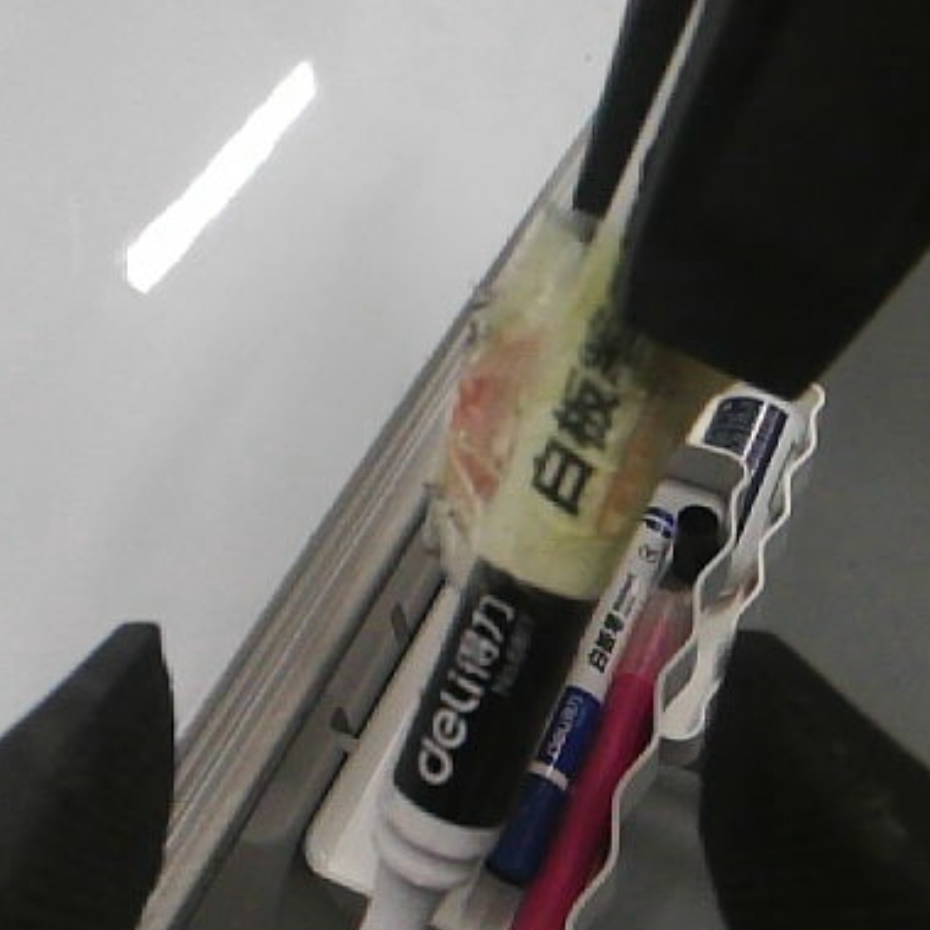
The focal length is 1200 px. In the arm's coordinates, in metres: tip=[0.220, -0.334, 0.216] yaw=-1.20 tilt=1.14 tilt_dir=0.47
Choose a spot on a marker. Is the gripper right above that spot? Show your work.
Marker: pixel (480, 698)
Going straight down, the gripper lands at: (437, 712)
Error right in the picture ~ 0.007 m
Error up in the picture ~ -0.008 m
Picture right, in the arm's axes = (cos(yaw), sin(yaw)) = (cos(-1.20), sin(-1.20)) = (0.362, -0.932)
Picture up, in the arm's axes = (-sin(yaw), cos(yaw)) = (0.932, 0.362)
Move = error right * picture right + error up * picture up = 0.007 * (0.362, -0.932) + (-0.008) * (0.932, 0.362) = (-0.005, -0.009) m
New position = tip + move = (0.220, -0.334) + (-0.005, -0.009) = (0.215, -0.343) m
Length of the move = sqrt((-0.005)**2 + (-0.009)**2) = 0.010 m
Lined up (within 0.02 m)? 0.010 < 0.02, so yes
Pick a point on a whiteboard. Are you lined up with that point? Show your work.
Whiteboard: pixel (28, 52)
Going straight down, the gripper lands at: (437, 712)
Error right in the picture ~ -0.088 m
Error up in the picture ~ 0.160 m
Picture right, in the arm's axes = (cos(yaw), sin(yaw)) = (cos(-1.20), sin(-1.20)) = (0.362, -0.932)
Picture up, in the arm's axes = (-sin(yaw), cos(yaw)) = (0.932, 0.362)
Move = error right * picture right + error up * picture up = -0.088 * (0.362, -0.932) + 0.160 * (0.932, 0.362) = (0.117, 0.140) m
New position = tip + move = (0.220, -0.334) + (0.117, 0.140) = (0.337, -0.194) m
Length of the move = sqrt(0.117**2 + 0.140**2) = 0.182 m
Lined up (within 0.02 m)? 0.182 >= 0.02, so no
